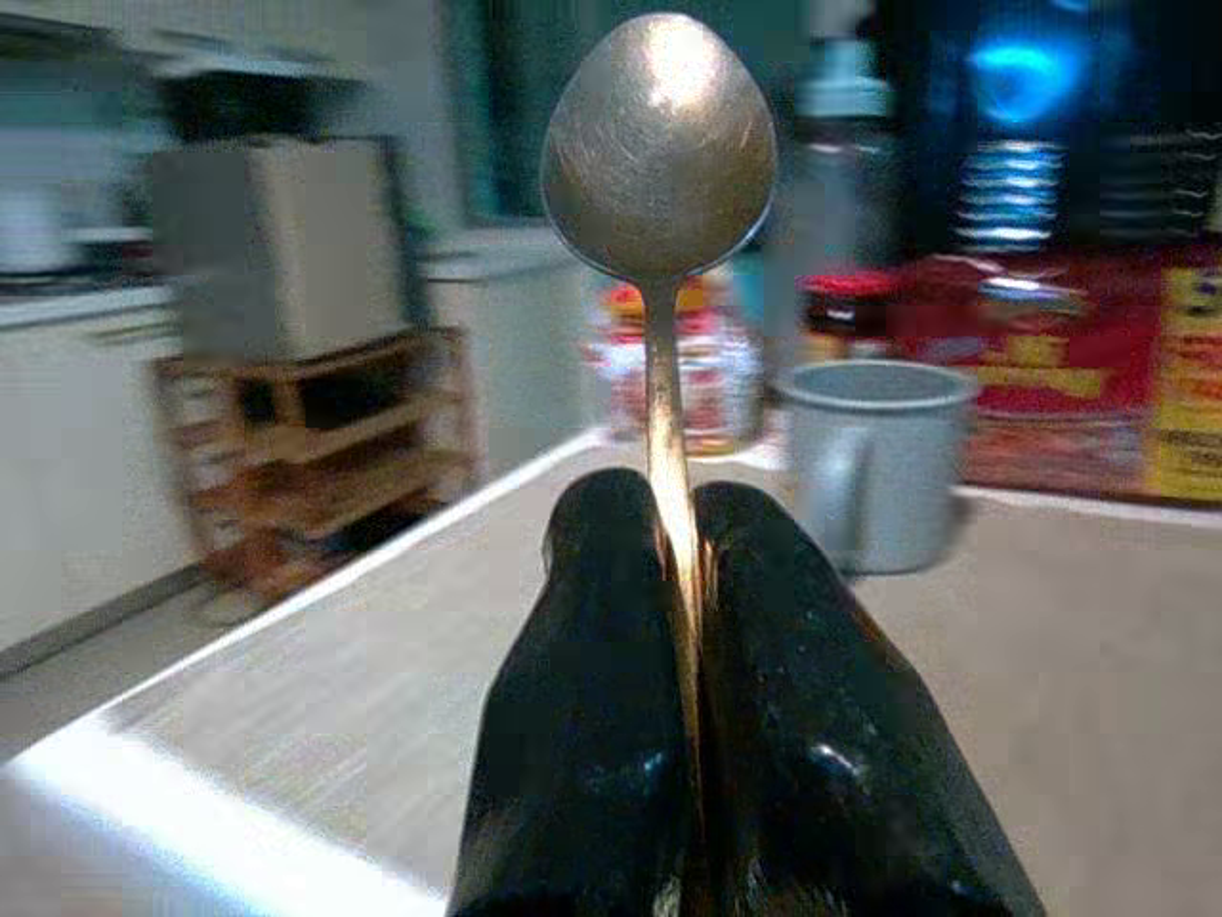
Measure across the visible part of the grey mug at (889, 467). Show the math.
Physical size ≈ 7.1 cm
Edge pixels: (787, 467), (959, 467)
Apparent size = 959 − 787 = 172 px
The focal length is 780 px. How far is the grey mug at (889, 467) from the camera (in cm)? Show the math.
Depth = focal length × physical size ÷ apparent size = 780 × 7.1 ÷ 172 = 32.2 cm
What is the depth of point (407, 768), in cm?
22.7
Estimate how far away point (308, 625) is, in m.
0.305
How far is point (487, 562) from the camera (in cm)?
35.2
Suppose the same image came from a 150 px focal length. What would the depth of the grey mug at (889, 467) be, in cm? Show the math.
Depth = focal length × physical size ÷ apparent size = 150 × 7.1 ÷ 172 = 6.2 cm
